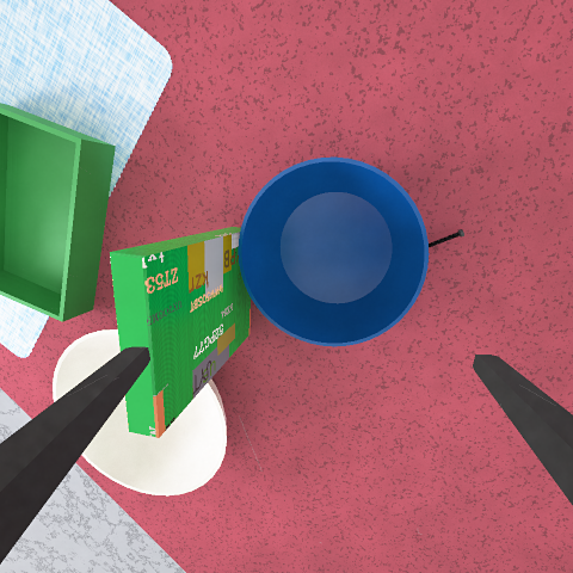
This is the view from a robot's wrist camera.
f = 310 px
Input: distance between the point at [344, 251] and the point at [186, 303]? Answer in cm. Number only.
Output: 10.5
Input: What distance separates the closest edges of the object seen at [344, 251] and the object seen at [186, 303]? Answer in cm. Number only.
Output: 0.5
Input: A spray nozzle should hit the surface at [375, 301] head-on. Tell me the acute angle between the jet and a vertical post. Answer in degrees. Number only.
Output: 57
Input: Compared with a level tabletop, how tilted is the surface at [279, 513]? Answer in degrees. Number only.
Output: 0
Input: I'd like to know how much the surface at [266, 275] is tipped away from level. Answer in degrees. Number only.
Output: 62
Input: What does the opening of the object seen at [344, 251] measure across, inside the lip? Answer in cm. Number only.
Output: 10.2
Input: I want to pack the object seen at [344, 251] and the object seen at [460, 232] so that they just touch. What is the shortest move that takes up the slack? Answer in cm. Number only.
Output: 1.6
